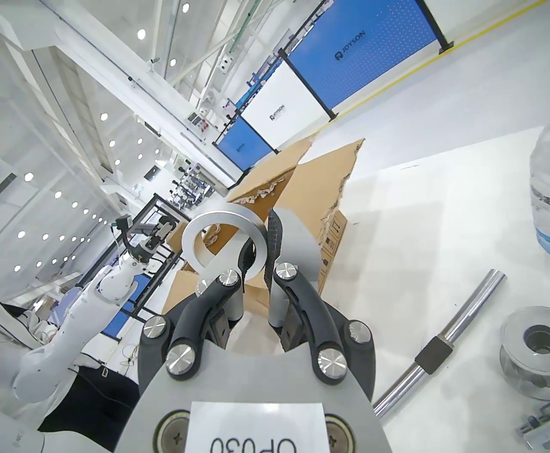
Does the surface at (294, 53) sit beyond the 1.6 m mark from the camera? Yes.
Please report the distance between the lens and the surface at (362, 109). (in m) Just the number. 2.40
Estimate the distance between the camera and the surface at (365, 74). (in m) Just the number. 2.44
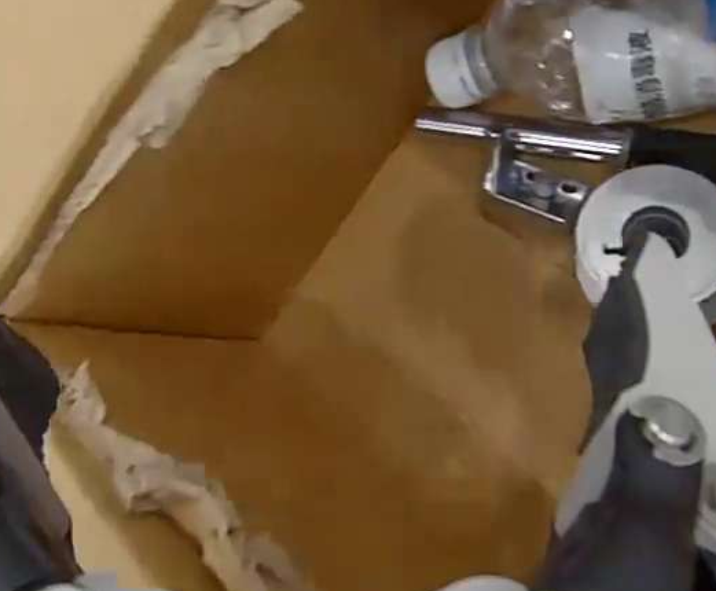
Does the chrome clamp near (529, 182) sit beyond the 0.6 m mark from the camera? No.
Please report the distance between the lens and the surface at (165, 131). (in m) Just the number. 0.20
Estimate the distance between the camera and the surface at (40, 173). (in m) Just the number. 0.19
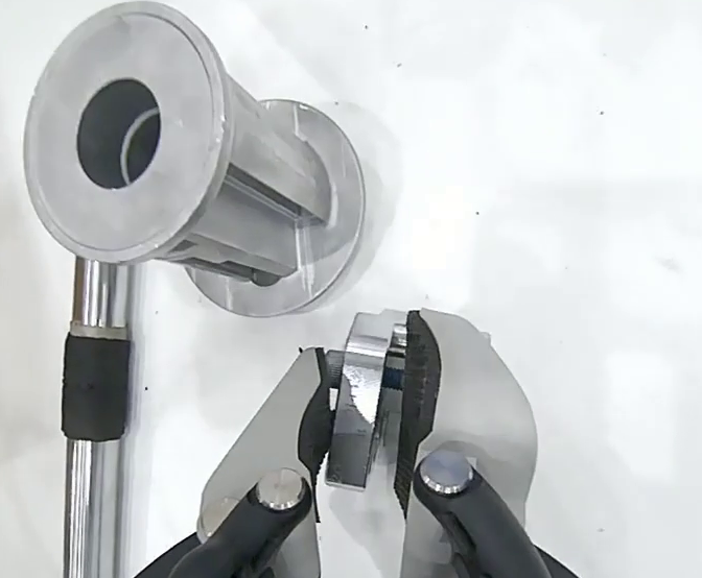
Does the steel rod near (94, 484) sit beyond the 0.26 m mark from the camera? No.
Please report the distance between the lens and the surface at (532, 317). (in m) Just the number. 0.12
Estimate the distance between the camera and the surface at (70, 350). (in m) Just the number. 0.16
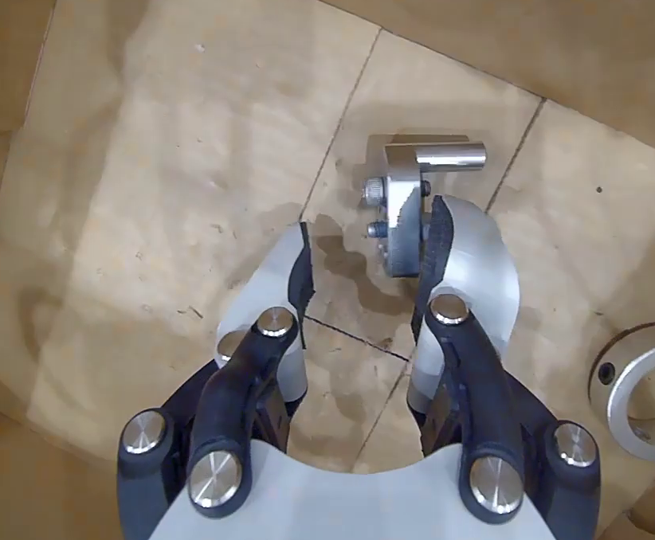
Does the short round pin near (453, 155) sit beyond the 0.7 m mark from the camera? No.
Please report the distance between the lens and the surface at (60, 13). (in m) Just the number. 0.54
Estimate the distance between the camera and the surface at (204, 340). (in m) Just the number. 0.65
